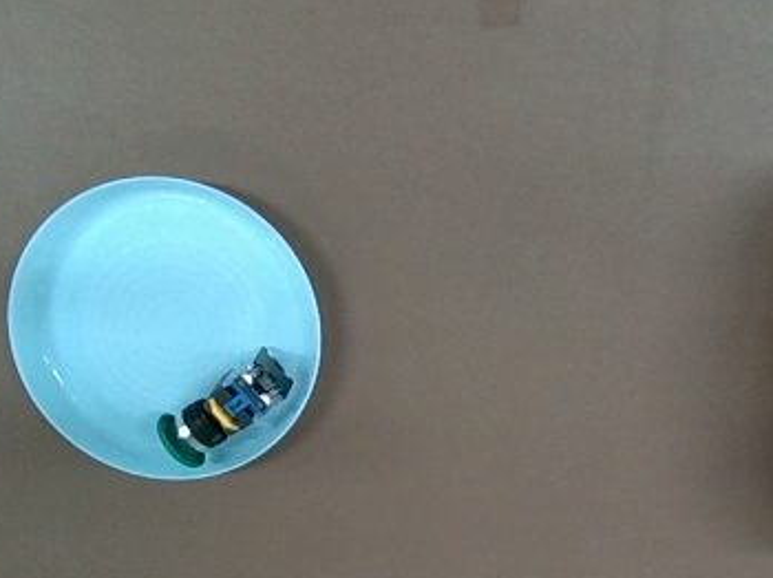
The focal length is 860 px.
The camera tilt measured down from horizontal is 79 degrees.
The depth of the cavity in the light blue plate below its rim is 1.7 cm.
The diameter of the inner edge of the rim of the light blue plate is 17.6 cm.
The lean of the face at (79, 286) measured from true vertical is 86 degrees.
